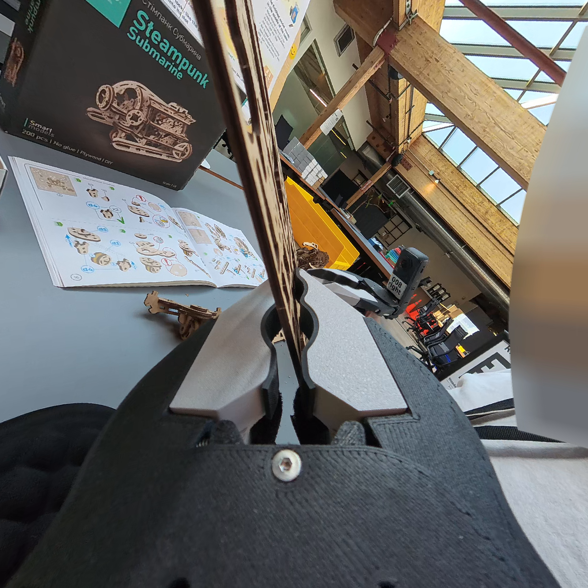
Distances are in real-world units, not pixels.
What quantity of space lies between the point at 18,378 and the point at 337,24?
21.558 ft

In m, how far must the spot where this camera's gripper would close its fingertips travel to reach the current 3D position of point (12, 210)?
0.216

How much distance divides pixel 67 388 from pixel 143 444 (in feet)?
0.419

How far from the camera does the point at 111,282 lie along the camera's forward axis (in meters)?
0.199

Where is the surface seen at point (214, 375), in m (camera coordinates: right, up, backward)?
(-0.024, -0.024, -0.074)

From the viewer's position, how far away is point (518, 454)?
0.760 feet

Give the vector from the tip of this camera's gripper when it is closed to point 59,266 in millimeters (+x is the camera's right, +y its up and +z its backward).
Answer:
(-171, 6, -27)

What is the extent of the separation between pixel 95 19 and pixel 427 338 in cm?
538.3

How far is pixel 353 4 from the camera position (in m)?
3.954

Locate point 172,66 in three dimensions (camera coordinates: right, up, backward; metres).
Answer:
(-0.124, 0.233, -0.253)

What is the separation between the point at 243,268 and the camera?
38.2 cm

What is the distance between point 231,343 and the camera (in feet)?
0.278

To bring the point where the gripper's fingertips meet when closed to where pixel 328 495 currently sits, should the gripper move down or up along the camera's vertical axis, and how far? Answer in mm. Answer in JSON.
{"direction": "down", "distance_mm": 52}

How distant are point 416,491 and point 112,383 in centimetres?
18.1

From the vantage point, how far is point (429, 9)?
3.739 m

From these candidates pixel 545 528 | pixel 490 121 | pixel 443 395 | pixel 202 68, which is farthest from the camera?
pixel 490 121

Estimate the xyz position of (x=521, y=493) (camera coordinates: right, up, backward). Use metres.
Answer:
(0.187, -0.165, -0.203)

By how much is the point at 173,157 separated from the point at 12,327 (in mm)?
285

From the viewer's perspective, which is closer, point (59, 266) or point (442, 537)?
point (442, 537)

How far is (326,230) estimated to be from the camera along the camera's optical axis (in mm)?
685

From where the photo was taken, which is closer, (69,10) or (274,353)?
(274,353)

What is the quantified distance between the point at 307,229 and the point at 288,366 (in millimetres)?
488

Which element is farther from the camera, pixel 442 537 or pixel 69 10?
pixel 69 10

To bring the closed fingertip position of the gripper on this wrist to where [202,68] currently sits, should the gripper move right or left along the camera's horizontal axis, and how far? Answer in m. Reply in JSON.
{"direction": "left", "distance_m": 0.100}

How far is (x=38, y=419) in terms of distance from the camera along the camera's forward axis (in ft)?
0.374

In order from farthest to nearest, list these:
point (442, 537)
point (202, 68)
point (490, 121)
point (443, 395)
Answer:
point (490, 121) → point (202, 68) → point (443, 395) → point (442, 537)

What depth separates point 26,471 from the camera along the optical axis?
10.0 cm
